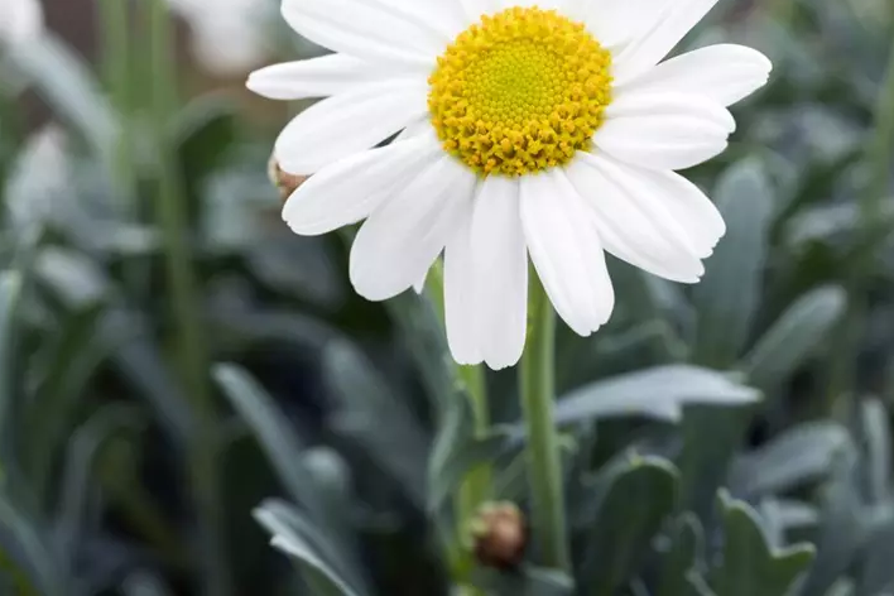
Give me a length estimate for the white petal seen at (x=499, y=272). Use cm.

Roughly 1.5 cm.

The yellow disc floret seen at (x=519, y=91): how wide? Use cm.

Roughly 1.5 cm.

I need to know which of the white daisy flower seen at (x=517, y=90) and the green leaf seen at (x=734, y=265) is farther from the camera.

The green leaf.

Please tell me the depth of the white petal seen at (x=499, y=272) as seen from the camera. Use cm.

Roughly 13.9 cm.

